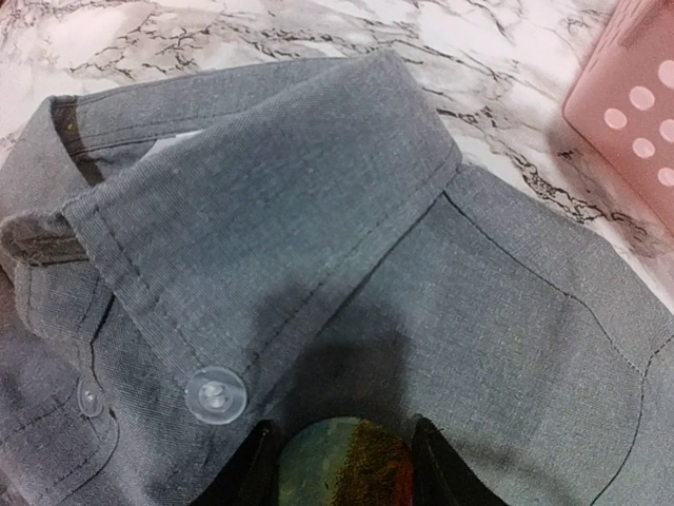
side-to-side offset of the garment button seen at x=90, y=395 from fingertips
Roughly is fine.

Left 81 millimetres.

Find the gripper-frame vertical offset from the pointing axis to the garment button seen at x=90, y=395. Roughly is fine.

Up 8 millimetres.

